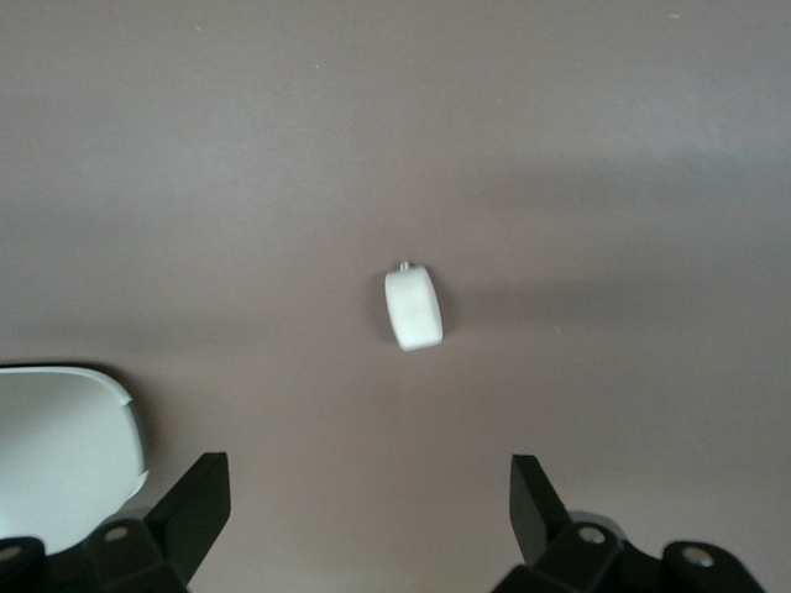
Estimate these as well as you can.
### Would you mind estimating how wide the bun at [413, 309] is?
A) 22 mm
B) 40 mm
B

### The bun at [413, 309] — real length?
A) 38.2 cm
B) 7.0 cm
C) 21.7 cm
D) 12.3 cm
B

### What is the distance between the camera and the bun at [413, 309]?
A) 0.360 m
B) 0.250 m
A

